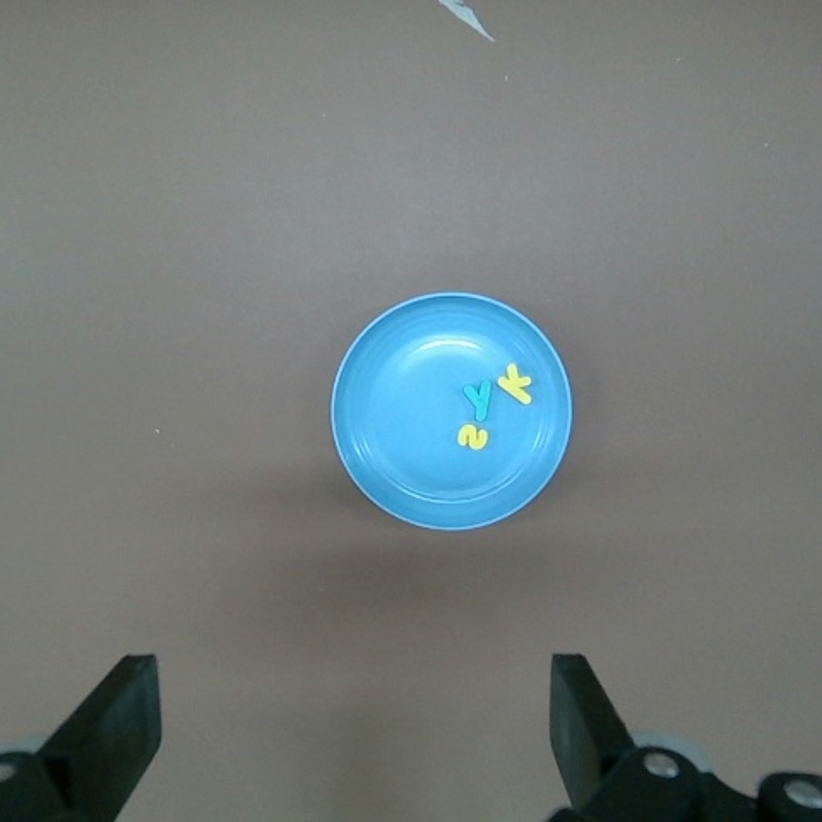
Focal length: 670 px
> Lateral offset, tool tip to the blue plate located at (430, 369)?
Options: 3.6 centimetres left | 3.6 centimetres right
3.6 centimetres right
> Question for the scene: gripper goes 20 centimetres ahead in its facing direction — is the blue plate located at (430, 369) still beyond it?
Options: Yes | No
Yes
> Looking through the gripper camera, what's the vertical distance between the gripper's aim line and the blue plate located at (430, 369)?
Options: 6.9 centimetres up | 6.9 centimetres down
6.9 centimetres up
